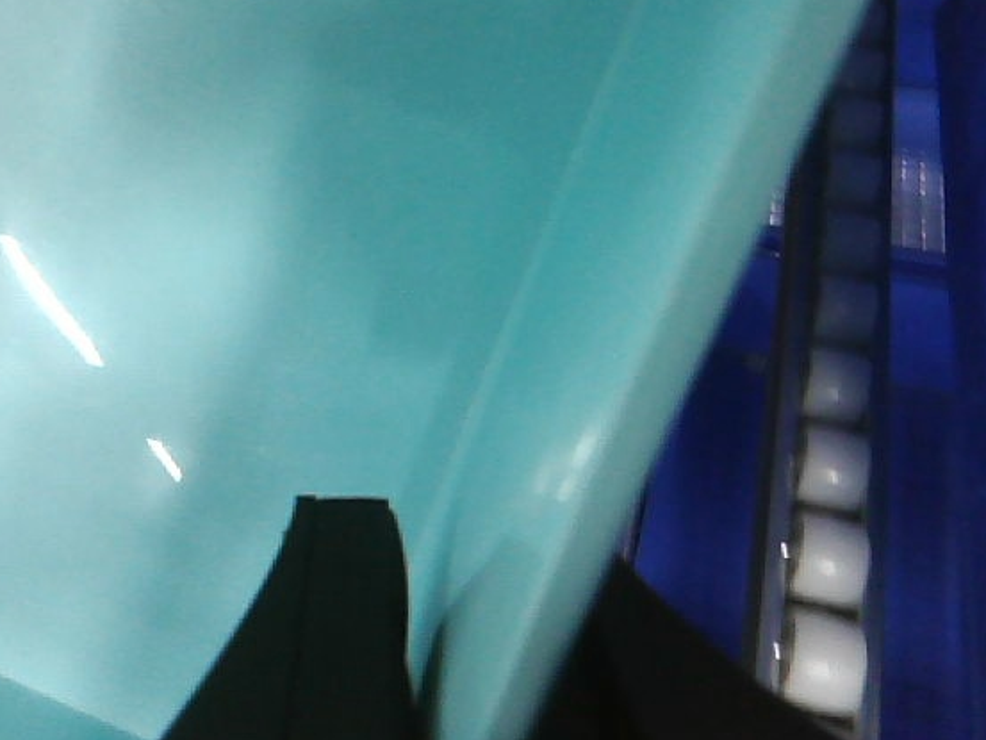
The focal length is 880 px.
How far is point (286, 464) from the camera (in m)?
0.18
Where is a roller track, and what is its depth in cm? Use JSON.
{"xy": [833, 493], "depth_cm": 31.3}
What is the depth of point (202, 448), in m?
0.18
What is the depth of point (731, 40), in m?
0.11
